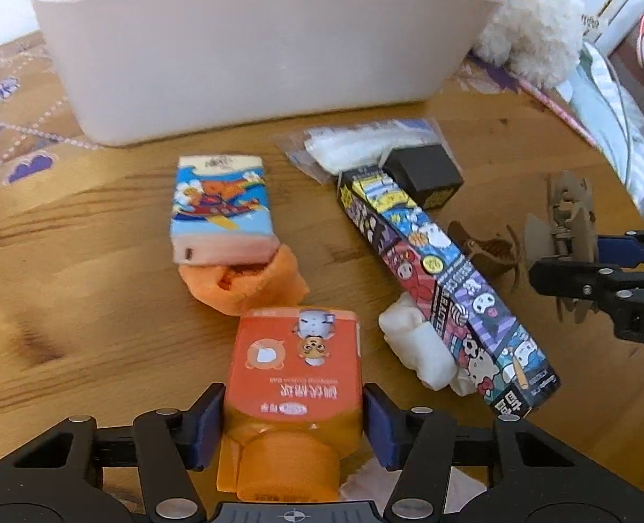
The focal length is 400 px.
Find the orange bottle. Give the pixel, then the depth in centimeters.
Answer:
(294,376), 12.4 centimeters

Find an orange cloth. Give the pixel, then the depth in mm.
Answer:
(244, 282), 168 mm

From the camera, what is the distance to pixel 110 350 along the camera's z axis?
0.165 m

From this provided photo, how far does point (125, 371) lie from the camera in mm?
163

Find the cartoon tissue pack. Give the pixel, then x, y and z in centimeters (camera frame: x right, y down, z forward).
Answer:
(219, 210), at (-4.6, -2.4, 17.5)

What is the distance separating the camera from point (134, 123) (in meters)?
0.201

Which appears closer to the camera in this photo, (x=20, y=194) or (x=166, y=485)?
(x=166, y=485)

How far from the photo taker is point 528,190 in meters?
0.296

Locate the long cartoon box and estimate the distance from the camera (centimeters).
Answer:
[444,285], 17.5 centimeters

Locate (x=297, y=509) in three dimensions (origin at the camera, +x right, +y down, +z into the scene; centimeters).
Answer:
(-0.4, 4.2, 5.8)

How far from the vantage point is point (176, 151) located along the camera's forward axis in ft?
0.739

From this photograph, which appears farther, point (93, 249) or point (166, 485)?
point (93, 249)

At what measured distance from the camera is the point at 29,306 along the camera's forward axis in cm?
15.7

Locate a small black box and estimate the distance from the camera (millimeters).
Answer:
(426, 175), 225 millimeters

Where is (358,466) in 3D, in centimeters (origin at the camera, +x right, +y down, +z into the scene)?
(1.8, 9.6, 17.0)

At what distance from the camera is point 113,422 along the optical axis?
15.1cm

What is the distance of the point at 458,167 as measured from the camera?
278 mm

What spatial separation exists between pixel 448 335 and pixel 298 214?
0.107 meters

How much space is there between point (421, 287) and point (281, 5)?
0.505ft

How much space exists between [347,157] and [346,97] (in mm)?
54

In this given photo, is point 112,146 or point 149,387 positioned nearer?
point 149,387

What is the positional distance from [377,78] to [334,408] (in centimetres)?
21.6
